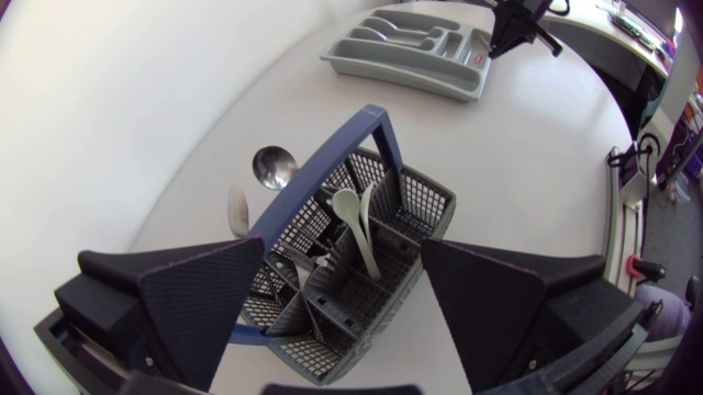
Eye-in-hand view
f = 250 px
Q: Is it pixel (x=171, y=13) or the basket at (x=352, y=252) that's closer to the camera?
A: The basket at (x=352, y=252)
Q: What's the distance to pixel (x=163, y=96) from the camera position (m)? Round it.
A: 0.46 m
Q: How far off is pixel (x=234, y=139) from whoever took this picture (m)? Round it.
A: 0.54 m
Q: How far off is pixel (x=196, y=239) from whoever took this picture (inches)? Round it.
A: 17 in
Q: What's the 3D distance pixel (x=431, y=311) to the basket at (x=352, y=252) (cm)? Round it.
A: 13 cm
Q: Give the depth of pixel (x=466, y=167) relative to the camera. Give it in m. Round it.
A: 0.35 m
